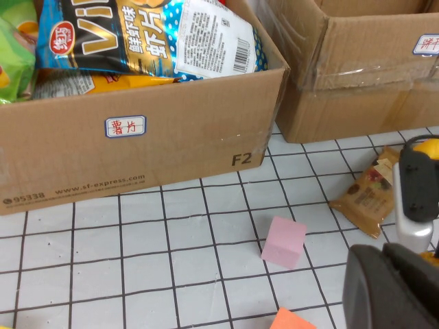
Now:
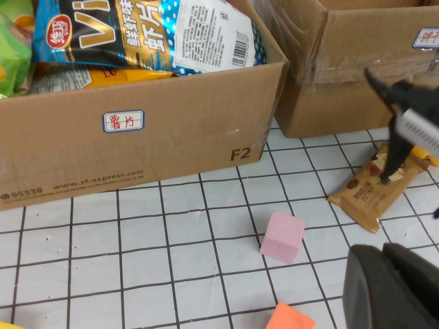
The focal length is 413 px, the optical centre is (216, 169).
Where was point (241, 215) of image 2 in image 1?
[243, 220]
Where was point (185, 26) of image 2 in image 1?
[187, 32]
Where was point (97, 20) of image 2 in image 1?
[100, 26]
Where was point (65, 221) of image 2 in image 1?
[67, 226]
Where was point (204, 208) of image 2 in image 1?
[206, 213]
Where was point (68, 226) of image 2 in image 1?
[70, 231]
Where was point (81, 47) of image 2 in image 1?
[84, 53]
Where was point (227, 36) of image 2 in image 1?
[228, 43]
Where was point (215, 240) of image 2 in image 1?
[216, 245]
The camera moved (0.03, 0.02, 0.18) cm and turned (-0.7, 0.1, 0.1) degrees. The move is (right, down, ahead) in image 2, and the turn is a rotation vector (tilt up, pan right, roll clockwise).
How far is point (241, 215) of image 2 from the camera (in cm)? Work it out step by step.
Same point in image 1: (243, 220)
Lens distortion: small
With the camera's turn undone = (243, 220) rotated by (0.7, -0.1, -0.1) degrees = (242, 215)
Shift in x = 242 - 241 = 1 px, too small to triangulate
Depth ≈ 45.5 cm
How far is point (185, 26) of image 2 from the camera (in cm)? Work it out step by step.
Same point in image 1: (187, 32)
Lens distortion: small
With the camera's turn undone = (187, 32) rotated by (0.7, -0.1, -0.1) degrees = (186, 26)
Shift in x = 186 - 185 = 1 px, too small to triangulate
Depth ≈ 38.4 cm
